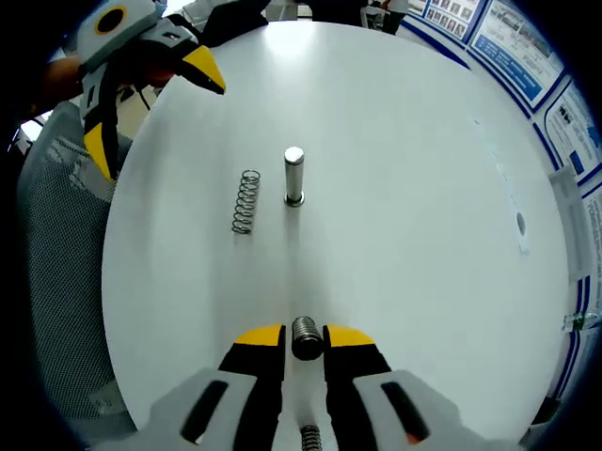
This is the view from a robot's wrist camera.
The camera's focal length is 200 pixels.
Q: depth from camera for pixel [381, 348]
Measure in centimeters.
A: Approximately 12.9 centimetres.
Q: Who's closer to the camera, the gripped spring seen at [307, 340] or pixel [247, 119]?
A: That would be the gripped spring seen at [307, 340].
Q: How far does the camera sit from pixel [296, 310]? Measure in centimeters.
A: About 13.6 centimetres from the camera.
